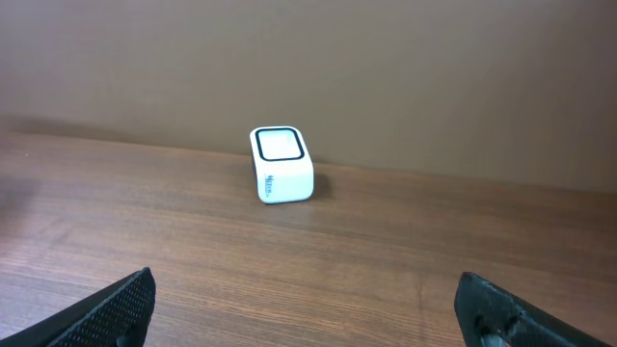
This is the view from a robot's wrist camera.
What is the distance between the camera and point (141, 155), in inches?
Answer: 25.5 inches
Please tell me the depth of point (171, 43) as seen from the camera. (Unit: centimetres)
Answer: 59.3 centimetres
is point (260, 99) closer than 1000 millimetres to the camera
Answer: yes
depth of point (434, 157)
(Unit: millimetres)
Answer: 600 millimetres
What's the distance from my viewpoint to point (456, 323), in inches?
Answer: 12.1 inches
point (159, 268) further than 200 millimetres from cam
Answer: yes
